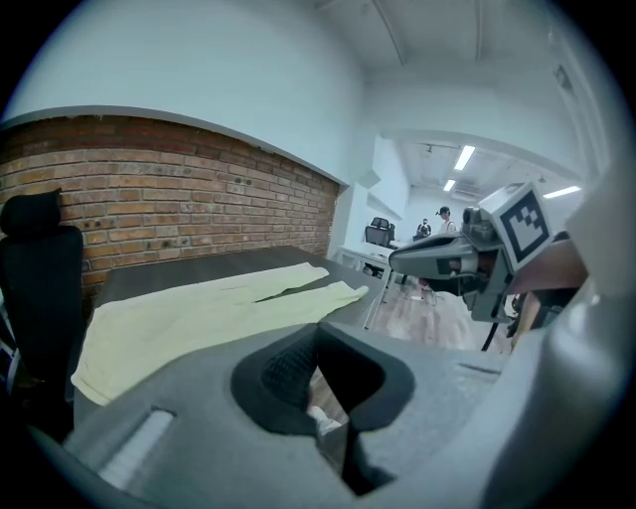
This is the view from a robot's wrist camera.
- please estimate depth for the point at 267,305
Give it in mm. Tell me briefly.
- Somewhere near 466 millimetres.
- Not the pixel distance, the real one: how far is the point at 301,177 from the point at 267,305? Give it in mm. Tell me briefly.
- About 1061 millimetres, straight-line.
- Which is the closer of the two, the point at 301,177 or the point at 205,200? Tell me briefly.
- The point at 205,200, I think.
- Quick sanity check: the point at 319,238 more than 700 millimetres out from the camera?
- Yes
